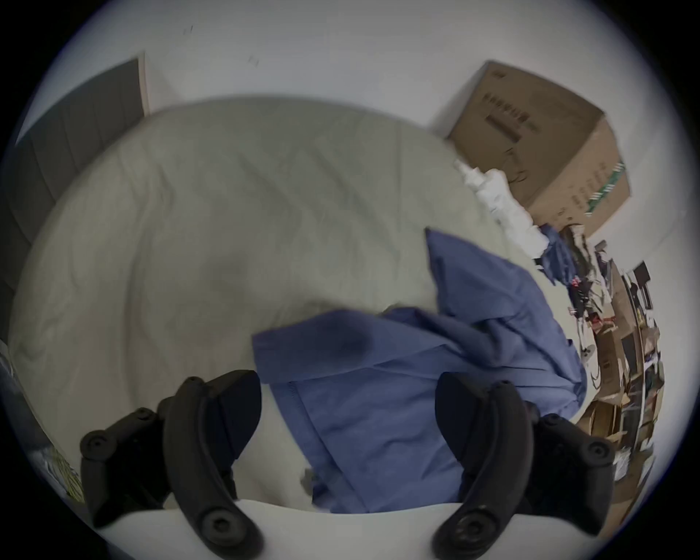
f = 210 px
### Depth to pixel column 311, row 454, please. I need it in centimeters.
Looks like 13.1 cm.

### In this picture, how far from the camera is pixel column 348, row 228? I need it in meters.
0.263 m from the camera.

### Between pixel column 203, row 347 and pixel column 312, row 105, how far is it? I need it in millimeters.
That's roughly 745 mm.

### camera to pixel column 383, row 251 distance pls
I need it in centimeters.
It's roughly 25.9 cm from the lens.

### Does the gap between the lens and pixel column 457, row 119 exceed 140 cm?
nope

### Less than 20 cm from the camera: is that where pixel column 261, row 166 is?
nope

